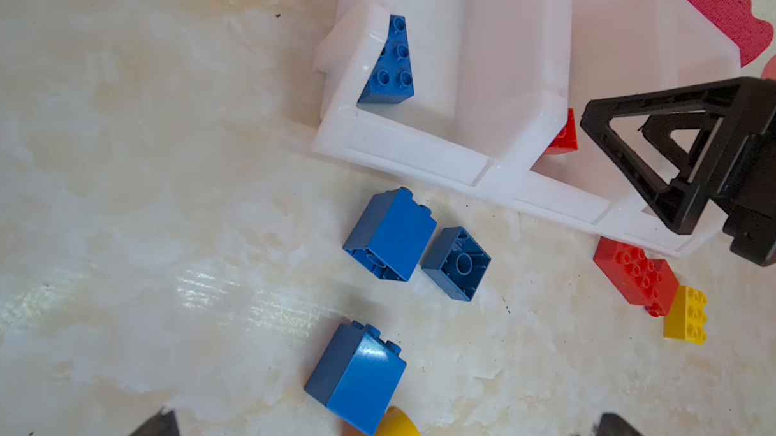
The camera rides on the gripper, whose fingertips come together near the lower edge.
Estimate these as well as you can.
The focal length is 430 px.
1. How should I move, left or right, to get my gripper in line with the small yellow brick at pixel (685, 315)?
Right
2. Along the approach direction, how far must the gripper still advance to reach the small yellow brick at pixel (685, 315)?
About 239 millimeters
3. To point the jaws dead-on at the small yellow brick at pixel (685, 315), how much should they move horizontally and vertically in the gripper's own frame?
Right by 275 millimeters; down by 185 millimeters
